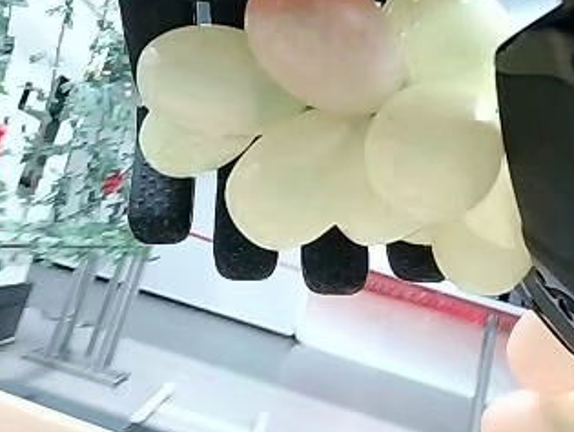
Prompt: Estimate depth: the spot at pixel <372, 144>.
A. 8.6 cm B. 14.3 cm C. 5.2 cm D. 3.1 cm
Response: A

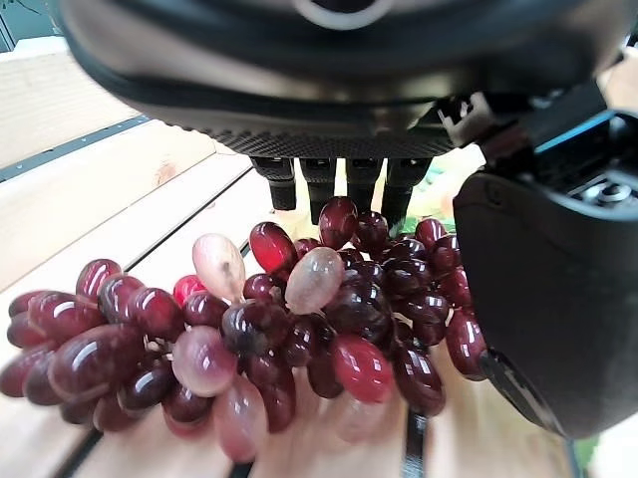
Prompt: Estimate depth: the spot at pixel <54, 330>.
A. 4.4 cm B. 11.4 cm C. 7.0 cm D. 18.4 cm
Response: B

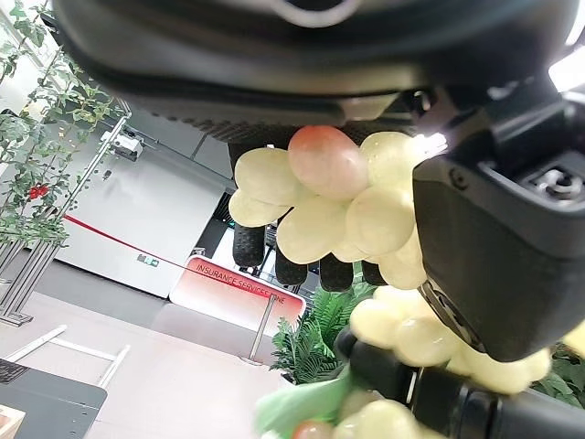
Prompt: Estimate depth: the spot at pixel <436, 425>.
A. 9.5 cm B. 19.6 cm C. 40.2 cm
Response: A

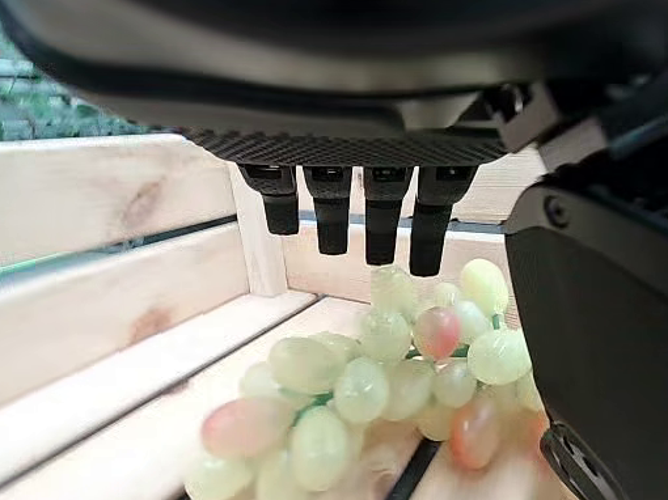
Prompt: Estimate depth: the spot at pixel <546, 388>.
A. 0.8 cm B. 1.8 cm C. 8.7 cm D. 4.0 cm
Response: C

